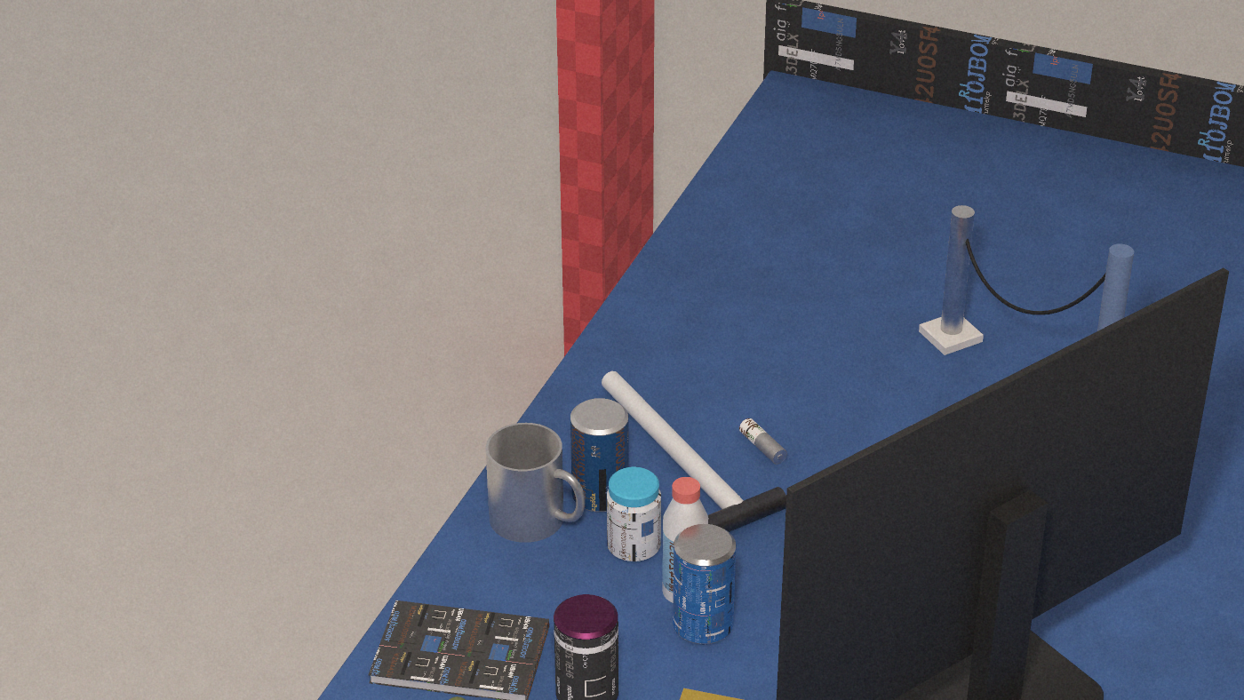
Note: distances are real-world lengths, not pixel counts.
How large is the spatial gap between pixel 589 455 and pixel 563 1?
127.1 centimetres

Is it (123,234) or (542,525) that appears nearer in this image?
(542,525)

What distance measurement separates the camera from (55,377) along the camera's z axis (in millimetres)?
4282

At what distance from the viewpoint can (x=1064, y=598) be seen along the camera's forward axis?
97.68 inches

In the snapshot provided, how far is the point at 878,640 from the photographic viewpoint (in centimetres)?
229.8

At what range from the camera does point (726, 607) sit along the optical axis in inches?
99.59

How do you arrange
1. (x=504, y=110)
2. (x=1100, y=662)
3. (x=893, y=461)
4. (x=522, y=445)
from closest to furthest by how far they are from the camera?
(x=893, y=461), (x=1100, y=662), (x=522, y=445), (x=504, y=110)

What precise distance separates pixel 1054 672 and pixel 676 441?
1.768 ft

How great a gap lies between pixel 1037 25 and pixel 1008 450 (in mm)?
3187

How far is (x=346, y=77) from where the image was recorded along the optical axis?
5125 millimetres

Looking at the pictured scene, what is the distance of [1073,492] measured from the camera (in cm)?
238.5

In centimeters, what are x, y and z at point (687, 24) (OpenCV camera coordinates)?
(14.7, -73.1, 530.7)

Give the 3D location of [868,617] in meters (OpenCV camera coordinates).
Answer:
(0.236, 0.257, 2.266)

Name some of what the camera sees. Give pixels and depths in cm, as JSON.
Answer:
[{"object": "mug", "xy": [528, 482], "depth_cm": 263.4}]

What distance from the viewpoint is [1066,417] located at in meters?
2.306

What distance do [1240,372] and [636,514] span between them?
832 millimetres

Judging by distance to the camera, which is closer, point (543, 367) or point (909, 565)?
point (909, 565)

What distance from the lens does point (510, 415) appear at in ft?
13.741
